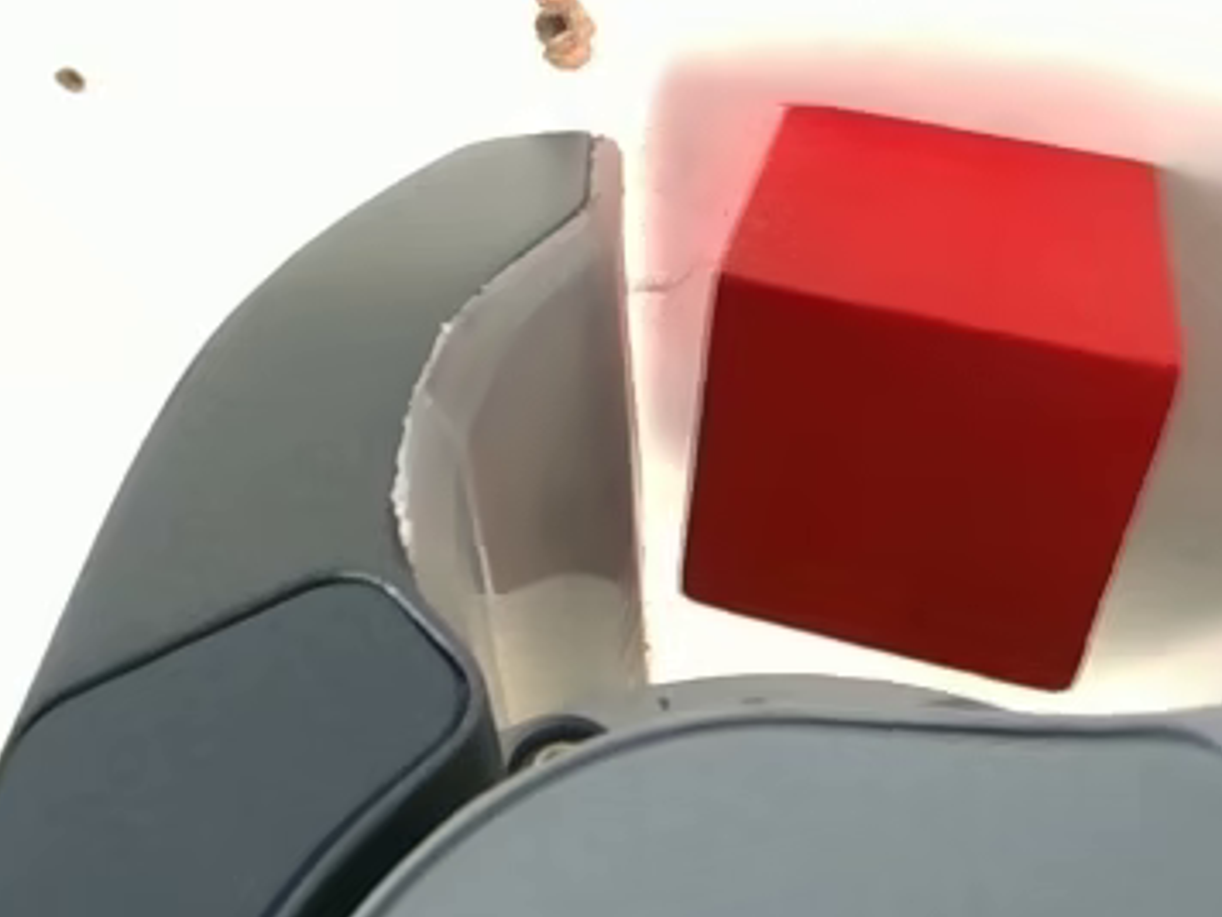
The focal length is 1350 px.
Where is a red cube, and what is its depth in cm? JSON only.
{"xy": [942, 372], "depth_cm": 11.7}
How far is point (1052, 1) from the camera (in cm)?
13.7
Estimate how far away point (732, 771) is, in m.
0.06
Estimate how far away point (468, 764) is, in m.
0.07
